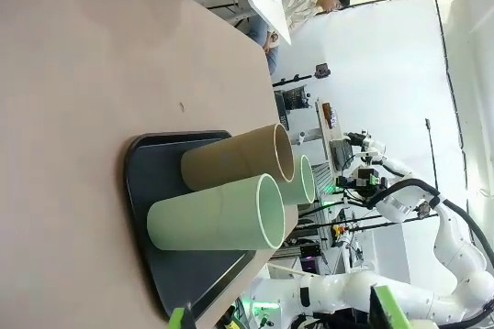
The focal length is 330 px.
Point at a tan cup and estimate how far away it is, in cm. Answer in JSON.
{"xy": [260, 151], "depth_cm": 43.2}
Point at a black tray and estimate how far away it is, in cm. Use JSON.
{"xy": [186, 277], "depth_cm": 44.4}
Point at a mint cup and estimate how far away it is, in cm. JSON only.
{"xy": [237, 215], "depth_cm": 34.0}
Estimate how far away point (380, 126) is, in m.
3.20
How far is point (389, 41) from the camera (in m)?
3.02
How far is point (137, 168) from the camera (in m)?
0.38
